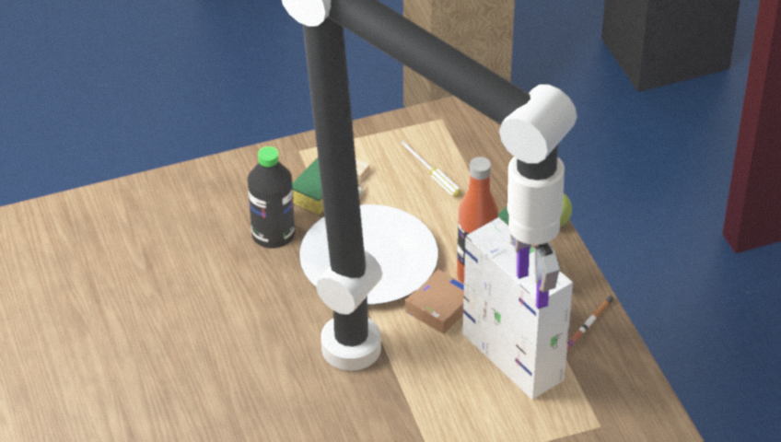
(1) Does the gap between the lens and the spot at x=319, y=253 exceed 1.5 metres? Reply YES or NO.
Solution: YES
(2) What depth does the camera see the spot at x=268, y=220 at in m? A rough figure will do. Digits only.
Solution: 3.1
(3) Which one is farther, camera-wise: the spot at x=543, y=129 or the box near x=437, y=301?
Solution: box near x=437, y=301
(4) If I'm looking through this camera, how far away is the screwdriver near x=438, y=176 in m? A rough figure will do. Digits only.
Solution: 3.2
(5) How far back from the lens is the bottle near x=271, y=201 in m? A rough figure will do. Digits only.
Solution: 3.0
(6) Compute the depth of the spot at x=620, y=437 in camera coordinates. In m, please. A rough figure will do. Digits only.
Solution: 2.8
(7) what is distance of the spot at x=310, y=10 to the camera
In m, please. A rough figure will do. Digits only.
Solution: 2.5
